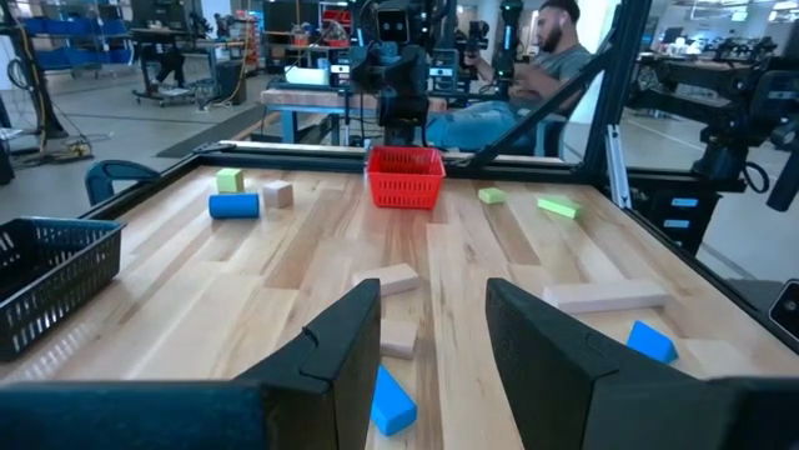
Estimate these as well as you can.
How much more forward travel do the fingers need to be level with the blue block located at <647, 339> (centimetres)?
approx. 18.6 centimetres
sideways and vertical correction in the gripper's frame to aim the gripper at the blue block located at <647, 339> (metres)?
0.193 metres right and 0.145 metres down
